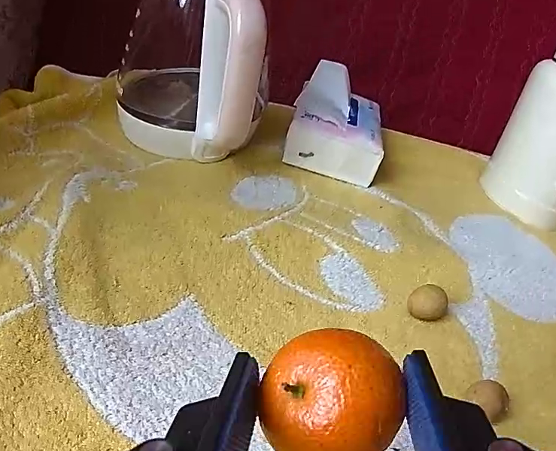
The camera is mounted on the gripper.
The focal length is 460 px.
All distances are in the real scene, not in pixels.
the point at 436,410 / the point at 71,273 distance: 10in
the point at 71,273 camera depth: 11in
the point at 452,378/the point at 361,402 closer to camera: The point at 361,402
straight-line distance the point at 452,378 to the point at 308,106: 11in
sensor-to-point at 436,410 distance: 3in
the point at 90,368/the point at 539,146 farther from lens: The point at 539,146
